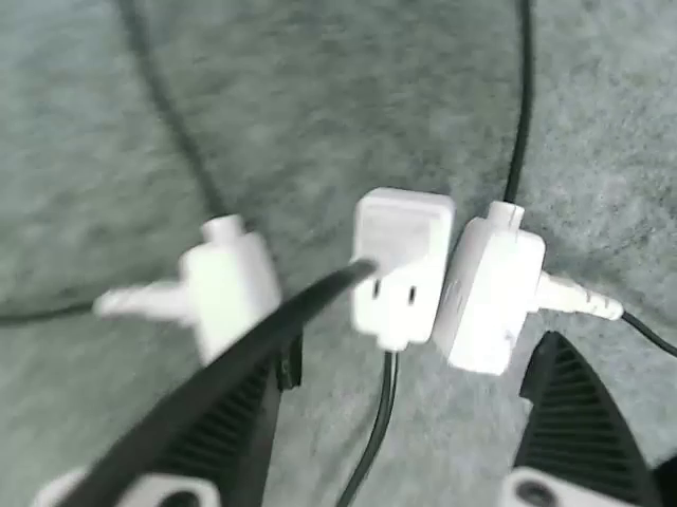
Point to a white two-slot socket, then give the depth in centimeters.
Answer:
(400, 254), 14.5 centimeters

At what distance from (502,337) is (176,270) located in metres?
0.119

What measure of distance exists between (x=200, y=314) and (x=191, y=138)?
0.061m

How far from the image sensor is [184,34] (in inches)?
6.22

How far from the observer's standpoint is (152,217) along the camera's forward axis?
0.174m

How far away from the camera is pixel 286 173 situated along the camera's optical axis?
0.172m

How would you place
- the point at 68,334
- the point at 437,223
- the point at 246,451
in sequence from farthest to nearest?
the point at 68,334, the point at 437,223, the point at 246,451

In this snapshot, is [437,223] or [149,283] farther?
[149,283]

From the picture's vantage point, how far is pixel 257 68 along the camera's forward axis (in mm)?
162

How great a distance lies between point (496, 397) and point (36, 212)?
0.193 metres

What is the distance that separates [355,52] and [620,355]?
16.3 centimetres

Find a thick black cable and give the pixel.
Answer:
[222, 386]

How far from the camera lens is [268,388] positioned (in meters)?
0.102

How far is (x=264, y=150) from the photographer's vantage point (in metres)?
0.169

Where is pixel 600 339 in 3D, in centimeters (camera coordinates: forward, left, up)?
(19.9, -11.0, -3.8)

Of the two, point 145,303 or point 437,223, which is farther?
point 145,303

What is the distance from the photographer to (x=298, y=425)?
0.663ft

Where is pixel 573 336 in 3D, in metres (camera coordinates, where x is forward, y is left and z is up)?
(0.199, -0.099, -0.036)

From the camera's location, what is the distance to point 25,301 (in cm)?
18.0
